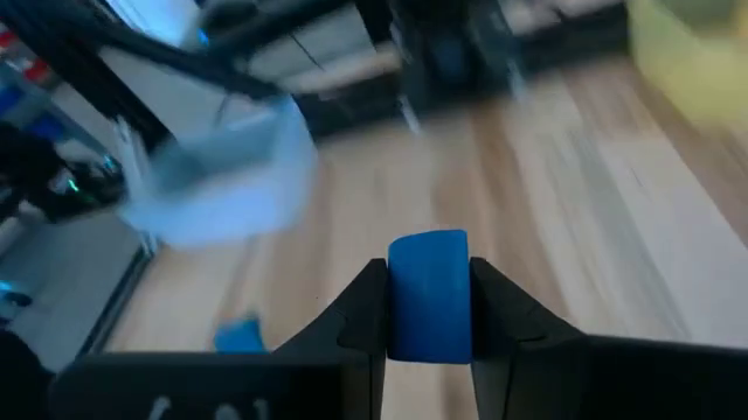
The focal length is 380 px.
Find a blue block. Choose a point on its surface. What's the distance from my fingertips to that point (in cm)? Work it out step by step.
Where the fingertips would meet: at (416, 276), depth ≈ 10.9 cm
Blue block: at (429, 257), depth ≈ 8.9 cm
Ahead = object depth - fingertip depth = 8.9 - 10.9 = -2.0 cm
Right of the fingertips ≈ 0.1 cm
Down from the fingertips ≈ -0.8 cm
Distance = √(ahead² + right² + down²) = √((-2.0)² + 0.1² + (-0.8)²) = 2.2 cm
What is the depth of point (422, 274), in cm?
8.8
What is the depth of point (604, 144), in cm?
27.7
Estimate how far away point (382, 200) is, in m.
0.33
